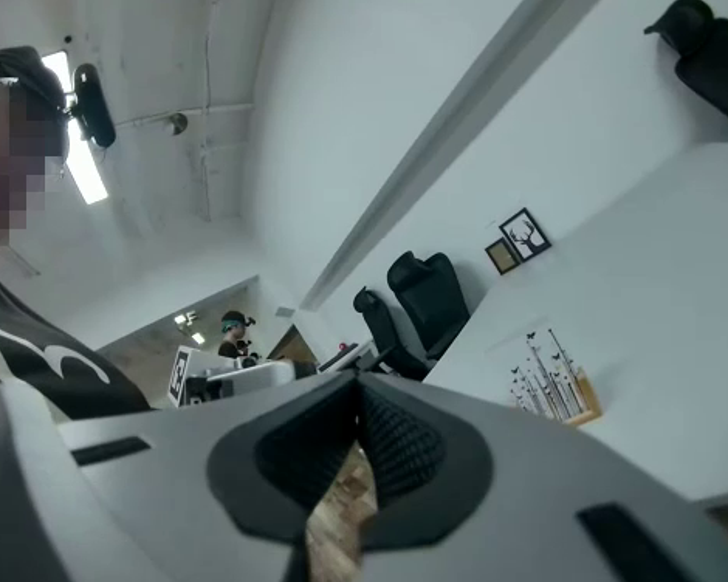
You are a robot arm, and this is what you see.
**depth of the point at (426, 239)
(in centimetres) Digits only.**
122

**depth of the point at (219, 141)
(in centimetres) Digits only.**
164

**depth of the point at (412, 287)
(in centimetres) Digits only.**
134

